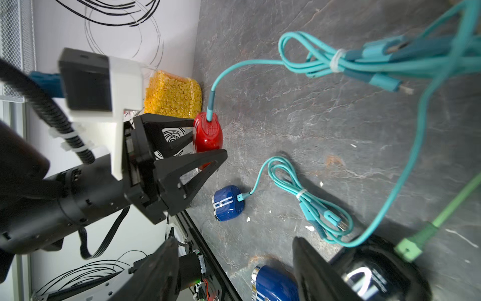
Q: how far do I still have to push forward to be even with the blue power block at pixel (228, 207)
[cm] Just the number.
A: 17
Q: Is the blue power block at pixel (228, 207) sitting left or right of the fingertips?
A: left
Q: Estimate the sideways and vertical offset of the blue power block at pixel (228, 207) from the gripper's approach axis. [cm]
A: 1 to the left / 13 down
